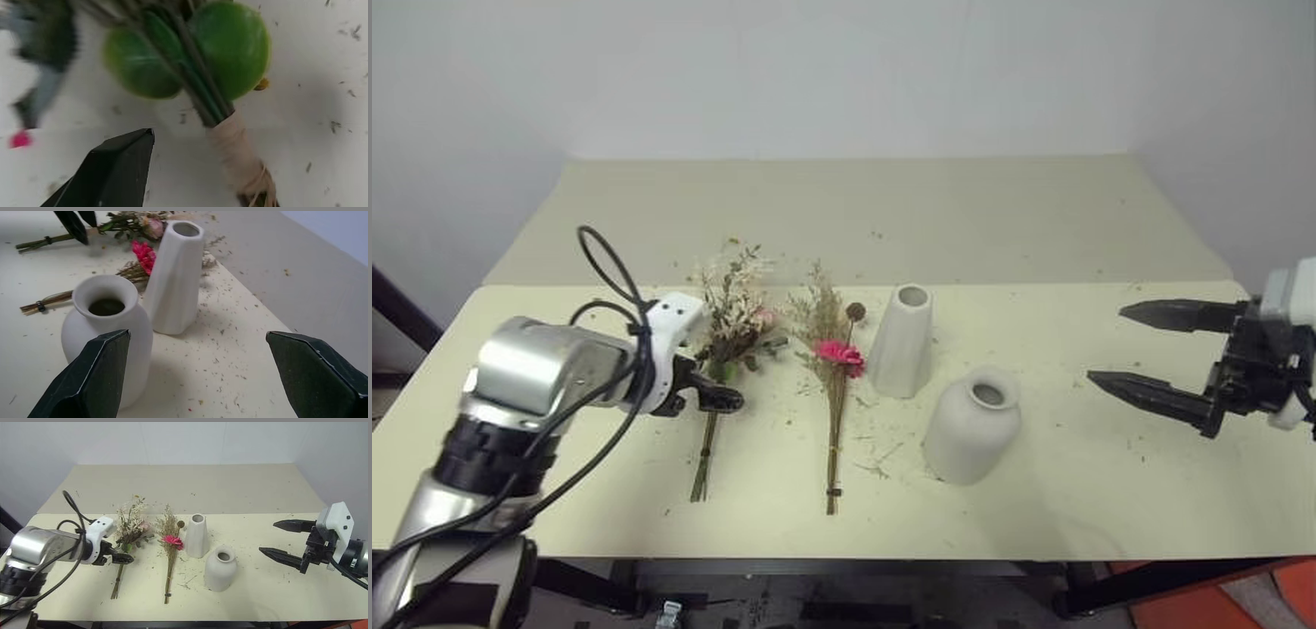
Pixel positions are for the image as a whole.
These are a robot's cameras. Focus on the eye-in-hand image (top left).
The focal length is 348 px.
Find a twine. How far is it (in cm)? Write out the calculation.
Location: (240, 158)
Endpoints: (236, 191), (270, 174)
Apparent size = sqrt((270 - 236)^2 + (191 - 174)^2) = 38 px
Real size: about 1.3 cm
Depth = focal length * real size / apparent size = 348 * 1.3 / 38 = 11.9 cm
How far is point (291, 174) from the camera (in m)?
0.131
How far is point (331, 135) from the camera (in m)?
0.134
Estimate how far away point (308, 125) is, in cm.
13.2
